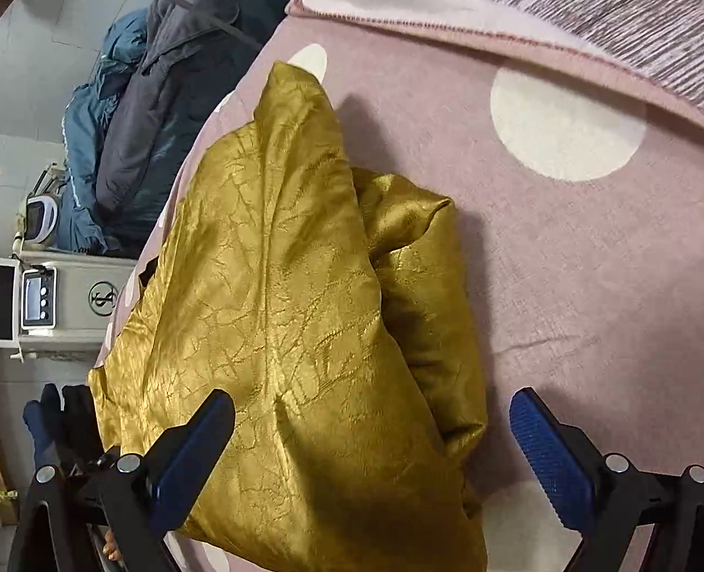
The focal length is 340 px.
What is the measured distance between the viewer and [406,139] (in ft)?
0.491

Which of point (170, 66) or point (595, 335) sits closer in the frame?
point (595, 335)

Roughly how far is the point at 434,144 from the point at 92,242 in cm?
146.0

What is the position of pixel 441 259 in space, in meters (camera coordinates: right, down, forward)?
(0.032, -0.009, 0.117)

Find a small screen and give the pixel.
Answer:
[54, 301]

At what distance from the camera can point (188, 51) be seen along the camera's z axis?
1.508 ft

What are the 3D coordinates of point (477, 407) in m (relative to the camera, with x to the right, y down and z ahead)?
(0.044, 0.043, 0.108)

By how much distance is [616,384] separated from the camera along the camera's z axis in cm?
8.5

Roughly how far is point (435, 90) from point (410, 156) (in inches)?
1.47

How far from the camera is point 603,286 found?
3.62 inches

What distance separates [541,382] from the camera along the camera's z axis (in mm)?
103

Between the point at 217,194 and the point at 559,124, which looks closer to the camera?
the point at 559,124

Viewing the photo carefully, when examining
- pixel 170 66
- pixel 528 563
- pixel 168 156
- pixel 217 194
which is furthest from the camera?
pixel 168 156

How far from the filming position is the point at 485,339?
11.9 centimetres

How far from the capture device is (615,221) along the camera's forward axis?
0.090m

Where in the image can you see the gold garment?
(288, 323)

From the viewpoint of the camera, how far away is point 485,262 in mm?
121

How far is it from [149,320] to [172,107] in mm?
593

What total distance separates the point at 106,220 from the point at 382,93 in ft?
4.734
